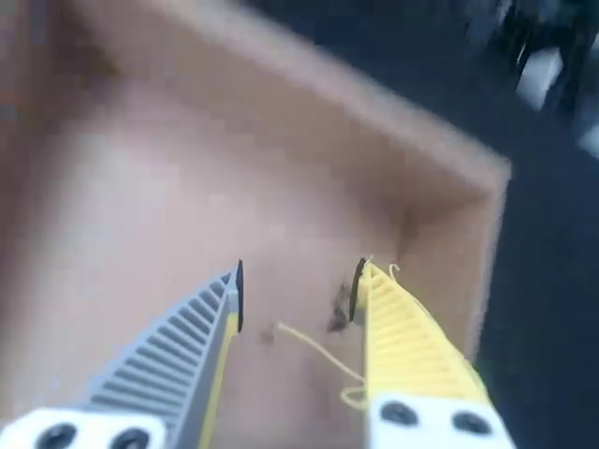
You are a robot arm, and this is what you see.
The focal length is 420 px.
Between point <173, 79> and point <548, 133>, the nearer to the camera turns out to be point <173, 79>.
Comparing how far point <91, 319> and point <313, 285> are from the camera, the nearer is point <91, 319>.
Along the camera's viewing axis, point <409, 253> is 0.205 metres out.
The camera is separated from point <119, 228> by 0.172 metres.
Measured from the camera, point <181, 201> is 0.181 metres away.
